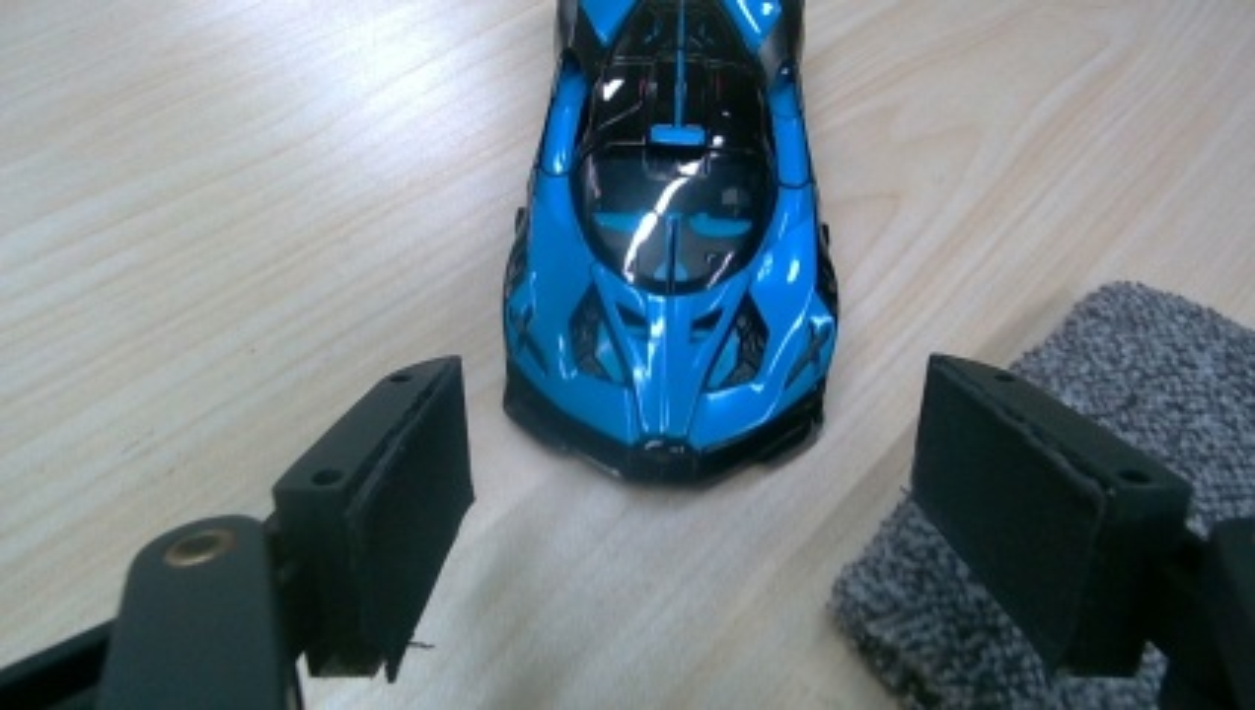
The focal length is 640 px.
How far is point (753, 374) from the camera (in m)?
0.121
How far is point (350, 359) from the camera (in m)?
0.147
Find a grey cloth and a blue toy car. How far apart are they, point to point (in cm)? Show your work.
Grey cloth: at (1144, 362), depth ≈ 12.6 cm
Blue toy car: at (667, 309), depth ≈ 12.3 cm
Offset across the image ≈ 9.5 cm
Depth offset = 12.6 - 12.3 = 0.3 cm
Total distance = sqrt(offset across the image^2 + depth offset^2) = sqrt(9.5^2 + 0.3^2) = 9.5 cm
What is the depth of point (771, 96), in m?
0.151
